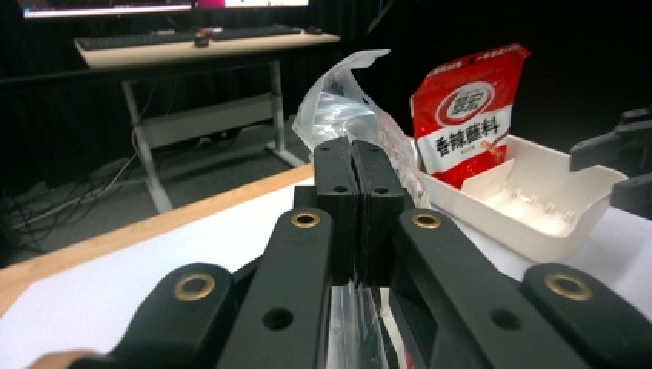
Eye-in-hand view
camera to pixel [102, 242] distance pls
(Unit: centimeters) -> Roughly 46.2 cm.
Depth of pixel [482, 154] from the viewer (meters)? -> Its depth is about 0.505 m.
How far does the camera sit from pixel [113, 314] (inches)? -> Approximately 13.4 in.
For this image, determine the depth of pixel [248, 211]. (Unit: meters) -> The depth is 0.501 m.
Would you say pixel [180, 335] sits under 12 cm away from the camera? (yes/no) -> Yes.
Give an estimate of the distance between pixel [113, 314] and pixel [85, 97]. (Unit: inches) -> Looks like 71.2 in.
